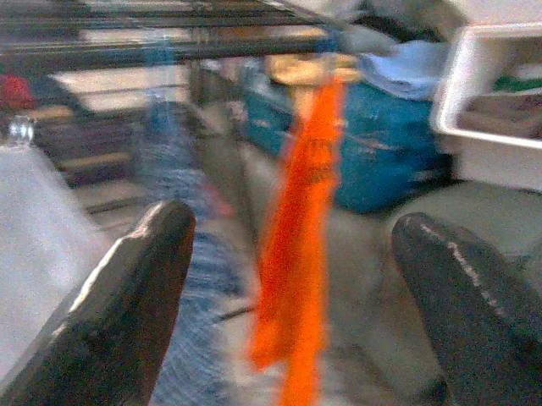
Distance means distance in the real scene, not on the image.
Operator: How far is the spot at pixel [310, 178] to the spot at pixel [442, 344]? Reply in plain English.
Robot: Between the spot at pixel [310, 178] and the spot at pixel [442, 344], the distance is 327 mm.
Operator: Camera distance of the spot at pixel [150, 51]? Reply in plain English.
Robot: Looking through the camera, the spot at pixel [150, 51] is about 303 mm away.
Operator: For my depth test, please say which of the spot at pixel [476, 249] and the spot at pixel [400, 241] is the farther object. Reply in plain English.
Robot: Of the spot at pixel [476, 249] and the spot at pixel [400, 241], the one farther from the camera is the spot at pixel [400, 241].
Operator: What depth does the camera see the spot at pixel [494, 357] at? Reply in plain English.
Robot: Looking through the camera, the spot at pixel [494, 357] is about 61 mm away.
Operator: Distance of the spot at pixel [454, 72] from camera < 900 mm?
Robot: yes
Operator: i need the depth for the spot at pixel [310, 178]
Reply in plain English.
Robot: From the lens, the spot at pixel [310, 178] is about 397 mm away.
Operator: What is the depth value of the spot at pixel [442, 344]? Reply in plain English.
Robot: The range from the camera to the spot at pixel [442, 344] is 75 mm.
